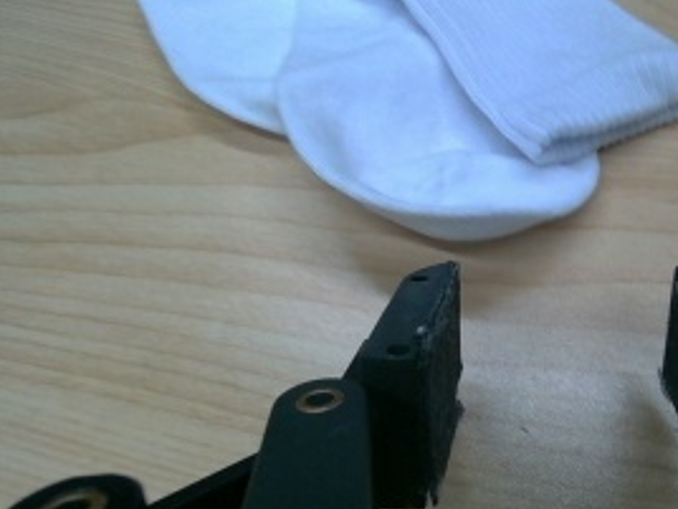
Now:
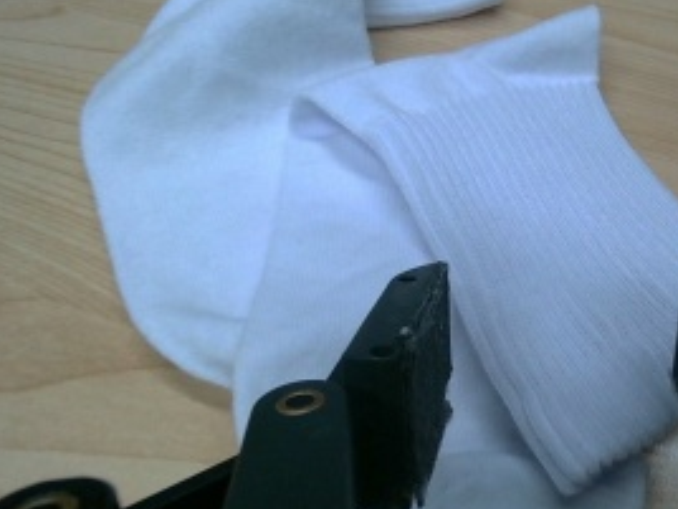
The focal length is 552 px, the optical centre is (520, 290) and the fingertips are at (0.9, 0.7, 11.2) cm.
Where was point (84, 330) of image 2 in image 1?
[147, 114]
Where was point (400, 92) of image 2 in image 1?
out of view
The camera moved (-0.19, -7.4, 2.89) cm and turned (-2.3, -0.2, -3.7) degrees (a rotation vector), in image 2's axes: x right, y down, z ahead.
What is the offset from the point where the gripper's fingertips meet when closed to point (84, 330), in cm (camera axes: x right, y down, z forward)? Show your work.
Same point in image 1: (147, 114)
Lens distortion: small
With the camera's turn undone = (147, 114) rotated by (2.3, 0.2, 3.7) degrees = (157, 66)
Disparity in y = 66 − 330 = -264 px
Pixels from centre = 66 − 290 = -224 px
Depth = (focal length × move down − pixels from centre × move ahead) / disparity = (552 × (-7.4) − (-224) × 2.89) / (-264) = (-4084.8 − (-647.36)) / (-264) = -3437.44 / (-264) = 13.0 cm
Right of the camera = (x − centre x) × depth / focal length = (84 − 520) × 13.0 / 552 = -10.3 cm
Down from the camera = (y − centre y) × depth / focal length = (330 − 290) × 13.0 / 552 = 0.9 cm
From the fingertips = (right, down, depth) − fingertips = (-10.3, 0.9, 13.0) − (0.9, 0.7, 11.2) = (-11.2, 0.2, 1.8) cm
Between the fingers? no
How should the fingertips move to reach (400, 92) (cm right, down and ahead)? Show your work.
Same point in image 1: out of view, so can't triangulate
Depth by eye ≈ 15.8 cm
Right of the camera = (x − centre x) × depth / focal length = (400 − 520) × 15.8 / 552 = -3.4 cm
Down from the camera = (y − centre y) × depth / focal length = (92 − 290) × 15.8 / 552 = -5.7 cm
From the fingertips = (right, down, depth) − fingertips = (-3.4, -5.7, 15.8) − (0.9, 0.7, 11.2) = (-4.3, -6.4, 4.6) cm
Between the fingers? no
